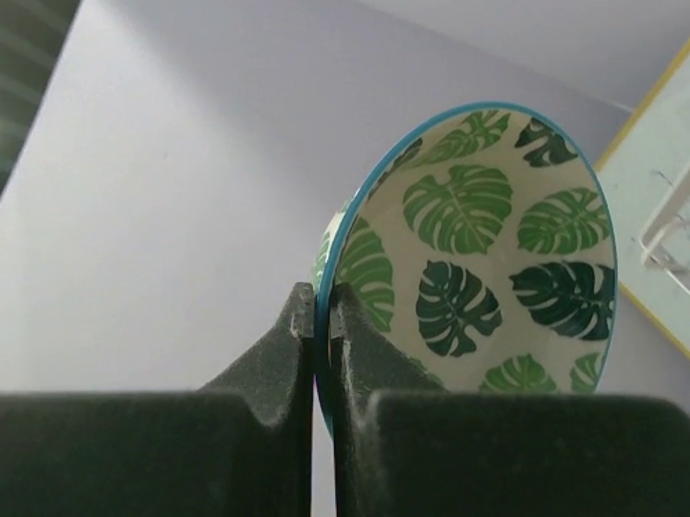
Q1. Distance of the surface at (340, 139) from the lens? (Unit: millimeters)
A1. About 688 mm from the camera.

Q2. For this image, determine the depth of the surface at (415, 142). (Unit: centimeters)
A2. Maybe 15.7 cm.

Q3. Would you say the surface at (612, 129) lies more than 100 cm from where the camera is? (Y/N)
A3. N

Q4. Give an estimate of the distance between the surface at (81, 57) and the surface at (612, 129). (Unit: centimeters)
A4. Approximately 71.3 cm.

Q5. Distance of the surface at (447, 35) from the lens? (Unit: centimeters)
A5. 65.7 cm or so.

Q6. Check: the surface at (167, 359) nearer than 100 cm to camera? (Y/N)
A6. Y

